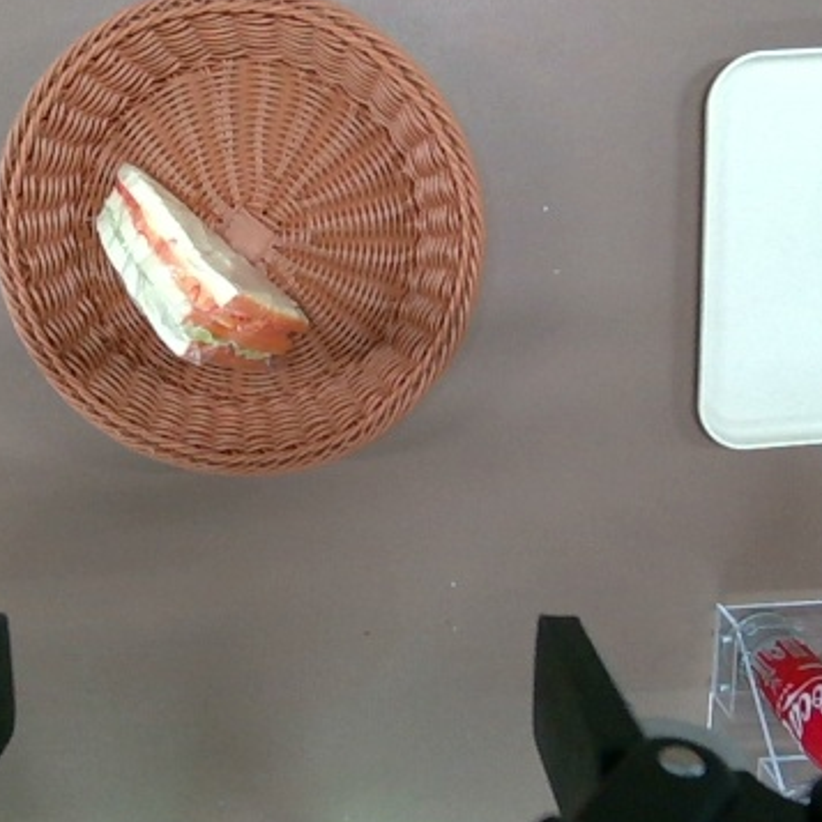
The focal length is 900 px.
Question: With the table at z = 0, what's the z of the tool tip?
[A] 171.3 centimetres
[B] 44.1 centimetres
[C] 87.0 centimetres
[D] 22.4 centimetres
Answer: B

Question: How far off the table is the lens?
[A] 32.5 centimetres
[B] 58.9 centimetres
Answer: B

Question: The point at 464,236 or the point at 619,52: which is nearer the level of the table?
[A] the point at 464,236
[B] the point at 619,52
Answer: B

